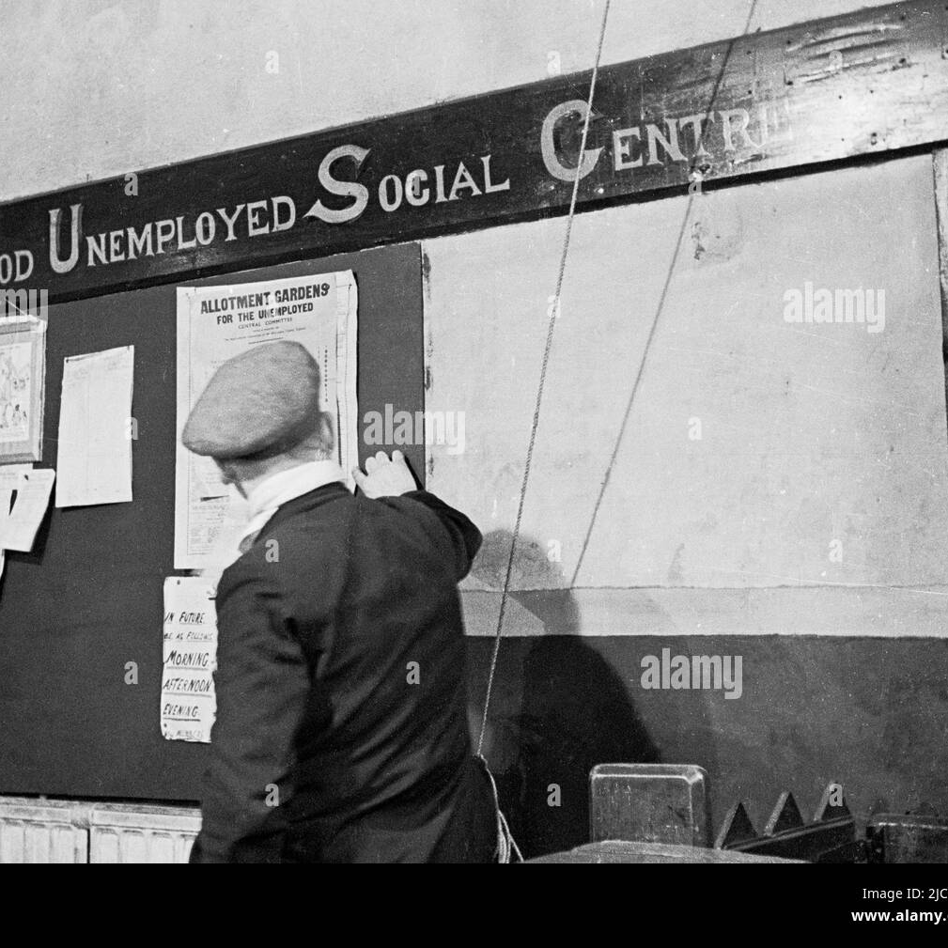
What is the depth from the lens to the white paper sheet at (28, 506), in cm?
306.6
